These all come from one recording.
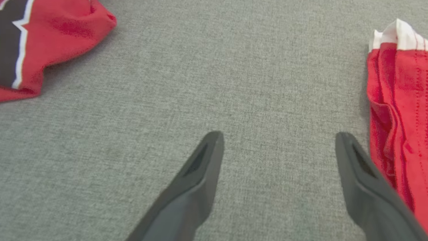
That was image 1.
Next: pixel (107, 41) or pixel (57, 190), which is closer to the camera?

Pixel (57, 190).

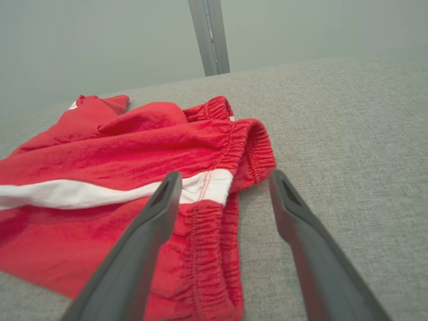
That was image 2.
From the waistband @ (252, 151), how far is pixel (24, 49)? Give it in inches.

About 31.3 in.

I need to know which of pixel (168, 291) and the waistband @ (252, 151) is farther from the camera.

The waistband @ (252, 151).

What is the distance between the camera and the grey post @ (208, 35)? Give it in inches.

About 22.6 in.

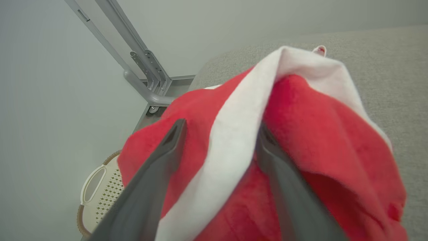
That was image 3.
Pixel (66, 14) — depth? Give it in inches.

About 16.7 in.

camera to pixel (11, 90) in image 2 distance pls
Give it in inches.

About 27.5 in.

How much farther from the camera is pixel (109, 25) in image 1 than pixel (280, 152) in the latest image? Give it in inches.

4.8 in.

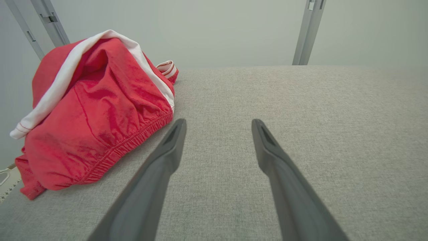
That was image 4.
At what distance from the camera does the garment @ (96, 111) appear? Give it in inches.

About 6.8 in.

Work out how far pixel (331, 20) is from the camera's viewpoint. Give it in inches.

About 24.1 in.

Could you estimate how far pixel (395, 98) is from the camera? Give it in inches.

About 10.7 in.

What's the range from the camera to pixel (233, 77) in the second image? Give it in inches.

About 12.9 in.

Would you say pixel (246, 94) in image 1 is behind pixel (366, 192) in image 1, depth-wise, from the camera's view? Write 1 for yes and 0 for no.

1

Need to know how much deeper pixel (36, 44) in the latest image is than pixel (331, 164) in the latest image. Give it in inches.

About 14.8 in.

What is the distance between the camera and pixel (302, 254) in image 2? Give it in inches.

About 2.8 in.

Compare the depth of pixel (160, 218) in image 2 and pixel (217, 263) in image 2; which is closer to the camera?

Pixel (160, 218) in image 2.

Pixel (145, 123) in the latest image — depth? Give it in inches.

About 7.9 in.

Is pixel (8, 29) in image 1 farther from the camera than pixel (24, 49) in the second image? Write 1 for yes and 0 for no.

0

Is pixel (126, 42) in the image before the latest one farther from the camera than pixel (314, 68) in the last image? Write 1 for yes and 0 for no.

1

